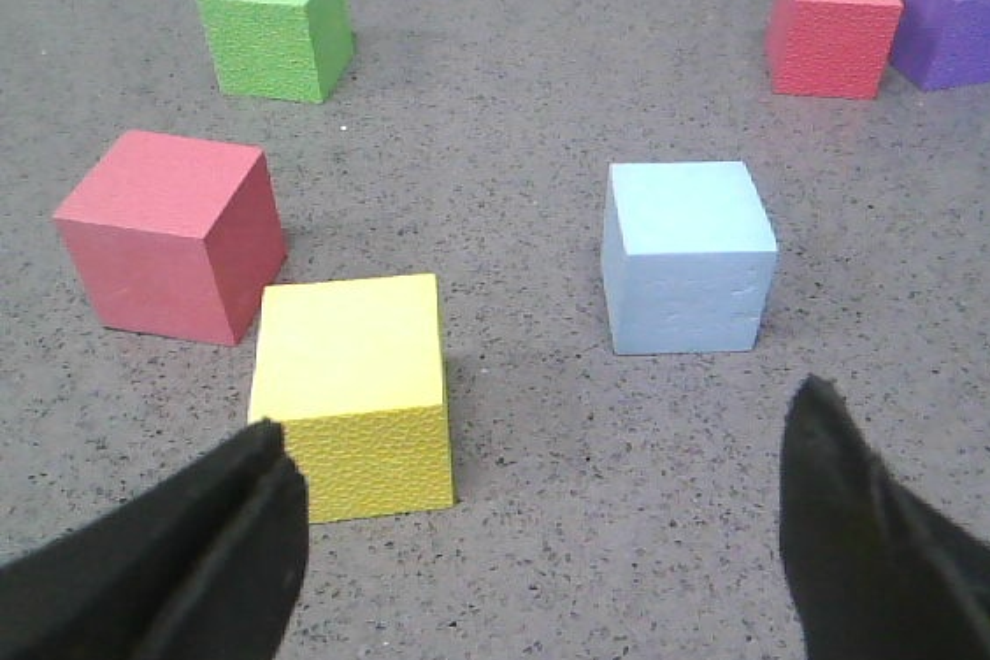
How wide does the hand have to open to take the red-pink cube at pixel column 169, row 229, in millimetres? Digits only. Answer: 93
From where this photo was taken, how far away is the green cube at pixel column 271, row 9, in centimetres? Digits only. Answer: 46.5
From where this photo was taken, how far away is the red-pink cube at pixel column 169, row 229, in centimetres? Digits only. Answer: 32.7
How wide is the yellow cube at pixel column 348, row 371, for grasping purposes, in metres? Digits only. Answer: 0.060
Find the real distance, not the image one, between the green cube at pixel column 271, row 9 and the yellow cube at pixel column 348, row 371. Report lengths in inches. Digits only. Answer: 10.7
